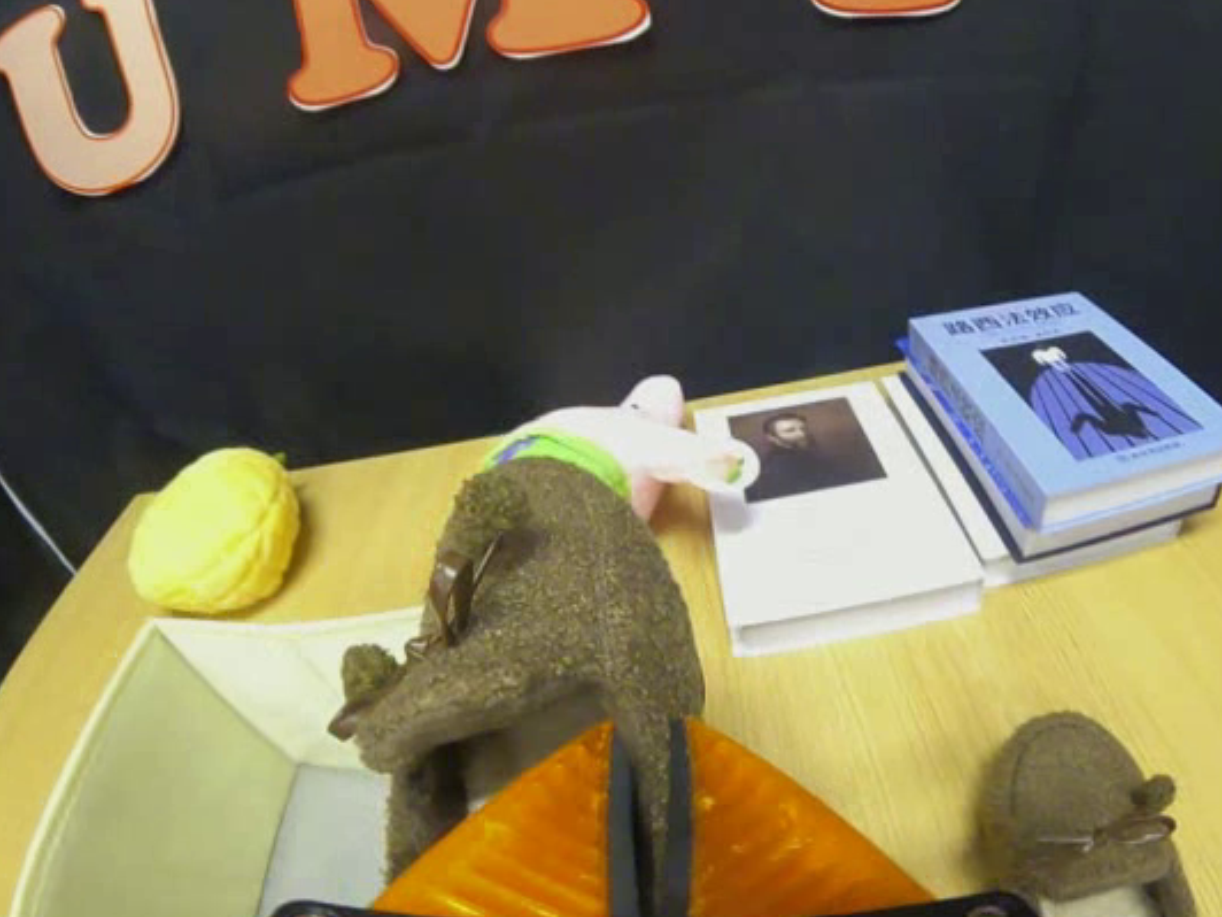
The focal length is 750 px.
**After rotating the image a quarter turn to the left, would the yellow ball sit above or below the white book?
A. above
B. below**
B.

**If I tell someone standing where the camera is to look left of the yellow ball to find the white book, is that correct advice?
A. yes
B. no**
B.

**To move the open white storage box at [173, 819] closer to the middle of the picture, which way would it have to go, right or left?
A. right
B. left**
A.

**To tow the open white storage box at [173, 819] closer to the centre of the photo, which side of it should the rope be tied to, left or right?
A. left
B. right**
B.

